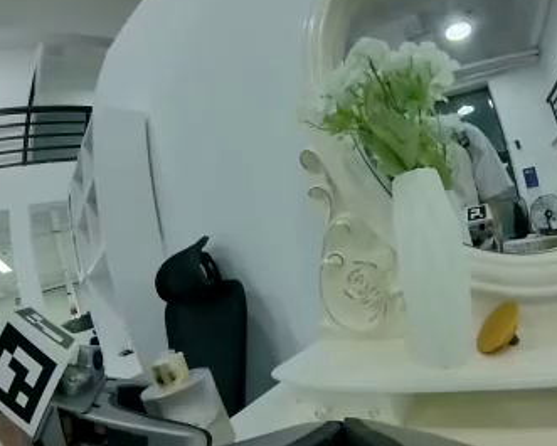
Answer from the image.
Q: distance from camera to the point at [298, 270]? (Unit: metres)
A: 0.568
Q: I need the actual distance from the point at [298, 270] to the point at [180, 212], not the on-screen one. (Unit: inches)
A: 24.8
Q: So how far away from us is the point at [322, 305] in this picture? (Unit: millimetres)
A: 404
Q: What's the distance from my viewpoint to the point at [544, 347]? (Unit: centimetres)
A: 14.7
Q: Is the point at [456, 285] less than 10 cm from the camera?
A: nope
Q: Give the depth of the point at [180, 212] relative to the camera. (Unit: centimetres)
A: 101.4
